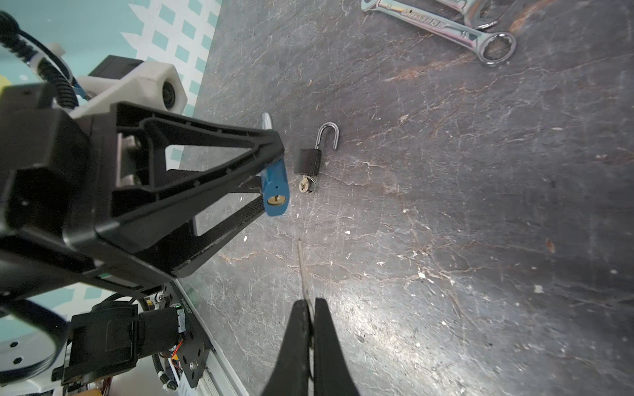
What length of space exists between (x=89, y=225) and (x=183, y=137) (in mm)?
55

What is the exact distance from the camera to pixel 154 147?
10.7 centimetres

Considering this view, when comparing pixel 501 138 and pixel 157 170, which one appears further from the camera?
pixel 501 138

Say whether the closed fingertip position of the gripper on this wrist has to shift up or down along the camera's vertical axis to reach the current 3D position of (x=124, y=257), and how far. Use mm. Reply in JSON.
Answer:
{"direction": "up", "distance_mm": 25}

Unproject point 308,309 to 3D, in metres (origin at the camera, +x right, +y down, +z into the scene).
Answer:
(-0.001, 0.046, 0.090)

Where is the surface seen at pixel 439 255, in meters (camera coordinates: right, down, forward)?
(0.096, 0.046, 0.167)

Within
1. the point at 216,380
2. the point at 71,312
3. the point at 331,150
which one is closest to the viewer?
the point at 331,150

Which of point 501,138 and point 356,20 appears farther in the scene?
point 356,20

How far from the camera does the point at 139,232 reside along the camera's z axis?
8.4 centimetres

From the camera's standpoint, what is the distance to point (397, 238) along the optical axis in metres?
0.189

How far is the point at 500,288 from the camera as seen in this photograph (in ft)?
0.468

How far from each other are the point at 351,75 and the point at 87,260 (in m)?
0.255

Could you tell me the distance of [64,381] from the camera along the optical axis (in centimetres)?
24.9

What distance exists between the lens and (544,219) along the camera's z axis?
0.135 metres

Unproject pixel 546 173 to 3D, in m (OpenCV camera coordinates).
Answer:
(0.146, -0.010, 0.138)

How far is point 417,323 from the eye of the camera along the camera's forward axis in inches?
6.65

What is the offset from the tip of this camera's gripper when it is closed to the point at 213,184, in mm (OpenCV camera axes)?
(-43, -52, 4)

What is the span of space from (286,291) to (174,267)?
0.523 feet

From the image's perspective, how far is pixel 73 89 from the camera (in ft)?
0.466

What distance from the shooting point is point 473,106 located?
16.8 cm

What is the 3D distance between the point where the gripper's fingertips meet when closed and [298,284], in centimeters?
16.3

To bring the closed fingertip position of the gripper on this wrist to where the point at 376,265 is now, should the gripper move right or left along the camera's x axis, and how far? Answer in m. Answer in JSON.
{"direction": "right", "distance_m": 0.058}

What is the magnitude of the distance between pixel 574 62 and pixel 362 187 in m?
0.157

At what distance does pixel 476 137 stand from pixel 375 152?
0.079 m

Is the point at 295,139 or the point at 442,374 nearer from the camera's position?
the point at 442,374

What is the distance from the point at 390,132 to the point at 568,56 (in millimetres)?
116

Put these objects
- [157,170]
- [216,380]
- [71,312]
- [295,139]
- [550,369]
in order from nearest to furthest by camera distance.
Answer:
[157,170]
[550,369]
[295,139]
[216,380]
[71,312]
